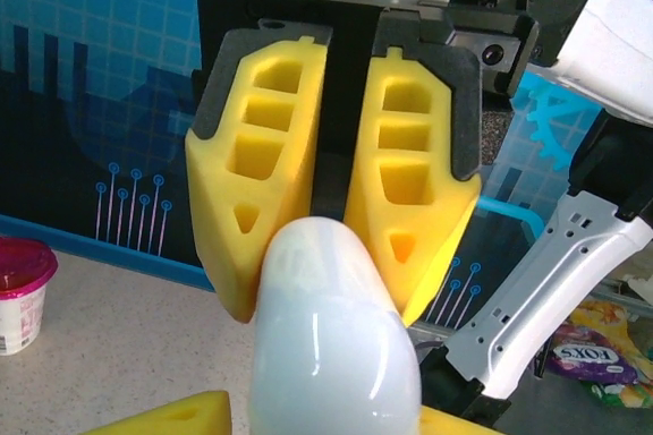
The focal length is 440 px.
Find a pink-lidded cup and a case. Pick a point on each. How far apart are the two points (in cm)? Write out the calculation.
Pink-lidded cup: pixel (2, 290), depth ≈ 43.2 cm
Case: pixel (330, 358), depth ≈ 5.7 cm
Gap across the image ≈ 29.0 cm
Depth gap = 43.2 - 5.7 = 37.5 cm
Straight-line distance = √(gap across the image² + depth gap²) = √(29.0² + 37.5²) = 47.4 cm
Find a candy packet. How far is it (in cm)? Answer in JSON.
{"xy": [596, 352], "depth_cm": 71.9}
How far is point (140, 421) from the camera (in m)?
0.07
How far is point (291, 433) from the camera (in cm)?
5.5
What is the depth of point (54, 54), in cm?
63.0
